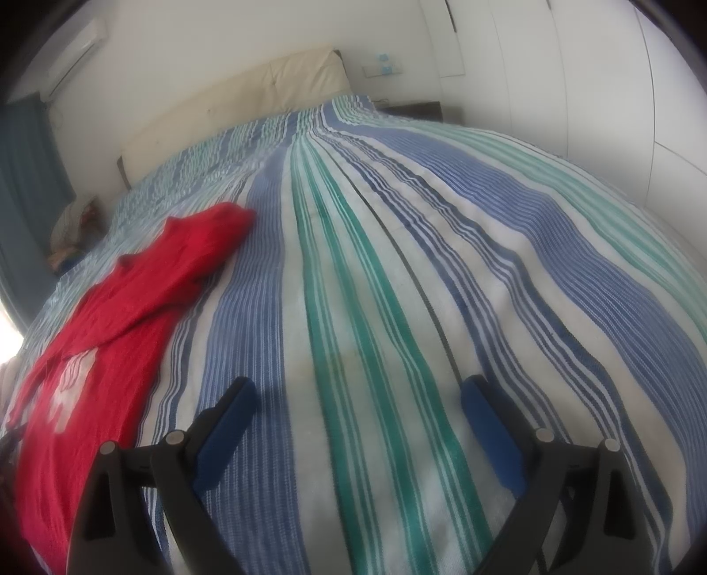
**Question:** I'd like to know which is nearer the camera: the spot at (263, 385) or the spot at (152, 133).
**Answer:** spot at (263, 385)

**Question:** Is the spot at (256, 115) nearer the camera than the spot at (138, 316) is?
**Answer:** nope

**Question:** In three-dimensional space, how far apart are the spot at (138, 316) and the spot at (392, 274)? (in cm) Digits only.
**Answer:** 20.5

**Question:** Estimate the distance between the camera and the spot at (392, 274). (in cm) Digits only.
**Answer:** 15.5

**Question:** how far away is the spot at (513, 108) from the camera in this shot
(in cm) Digits only.
**Answer:** 83.4

**Question:** What depth would a depth sensor at the camera report for the spot at (468, 202)? (in cm) Digits only.
**Answer:** 18.7

**Question:** How far is the spot at (256, 115) from the spot at (152, 133)? (in cm) Digits only.
**Answer:** 75.8

